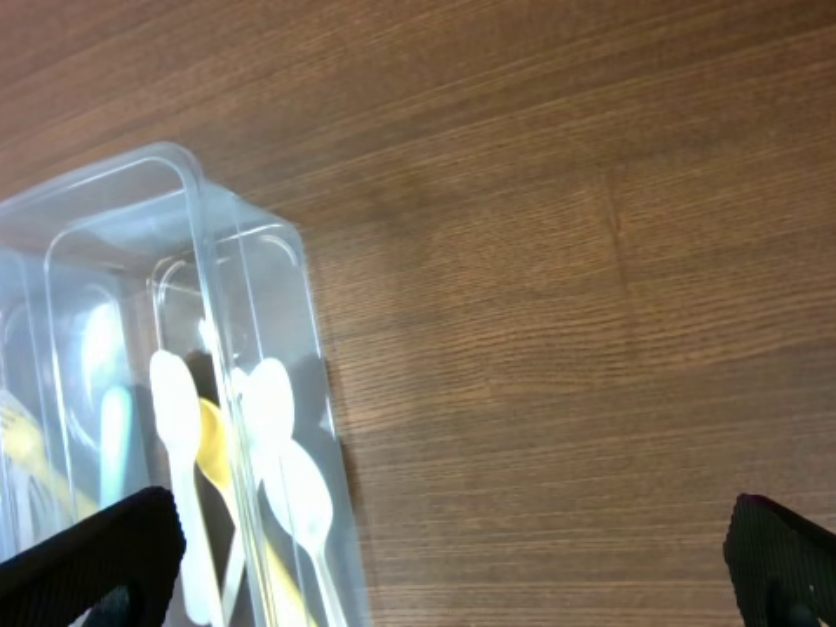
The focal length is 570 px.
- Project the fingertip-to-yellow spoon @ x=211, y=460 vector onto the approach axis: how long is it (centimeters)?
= 18.4
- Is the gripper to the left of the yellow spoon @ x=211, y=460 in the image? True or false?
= false
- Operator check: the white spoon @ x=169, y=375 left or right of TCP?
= left
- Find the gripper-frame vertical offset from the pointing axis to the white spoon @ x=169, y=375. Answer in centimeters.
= 9.7 down
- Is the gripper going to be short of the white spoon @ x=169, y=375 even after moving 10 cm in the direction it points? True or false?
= true
